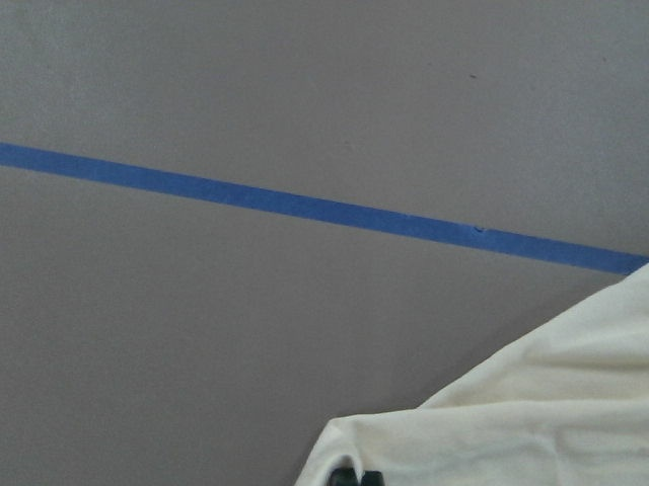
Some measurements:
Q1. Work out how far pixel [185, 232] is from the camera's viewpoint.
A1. I'd say 193 mm.

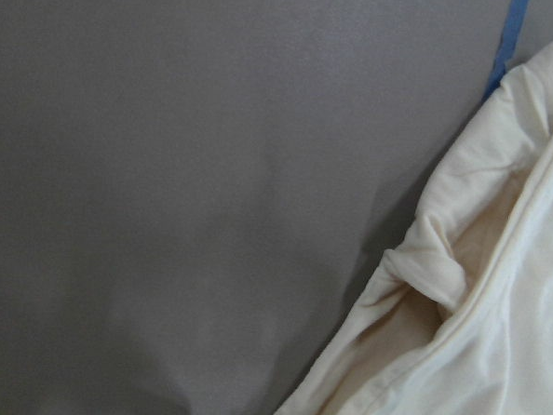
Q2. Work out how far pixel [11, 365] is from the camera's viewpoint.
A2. I'd say 126 mm.

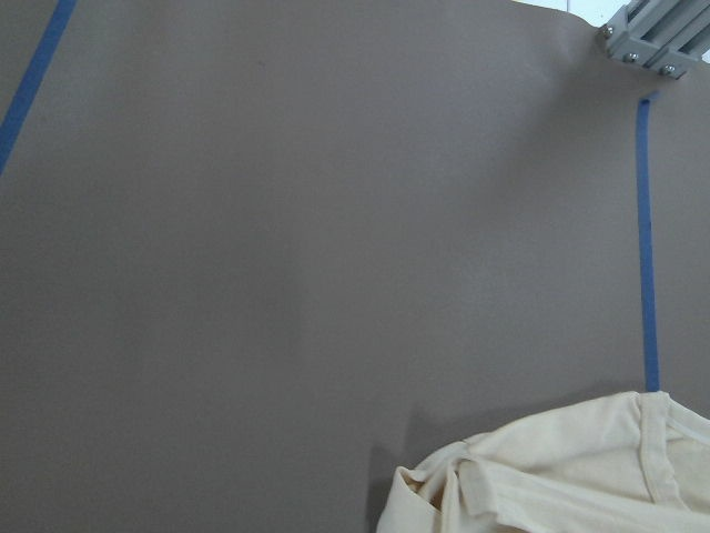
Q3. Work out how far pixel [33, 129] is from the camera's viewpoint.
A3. I'd say 282 mm.

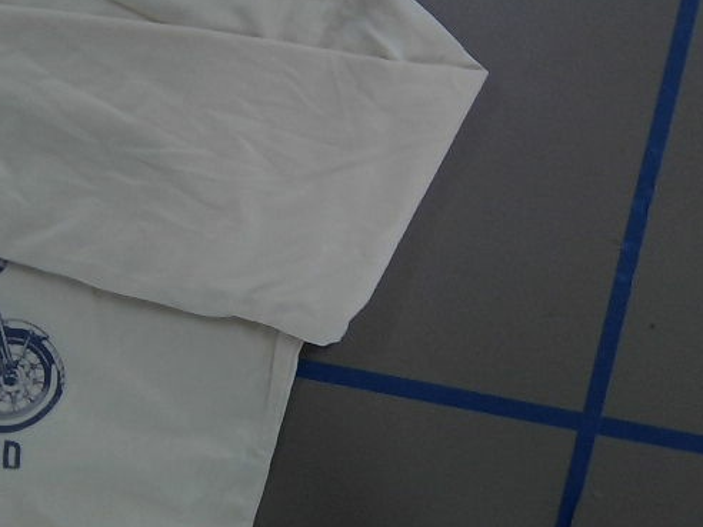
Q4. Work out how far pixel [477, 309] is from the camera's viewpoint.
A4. I'd say 344 mm.

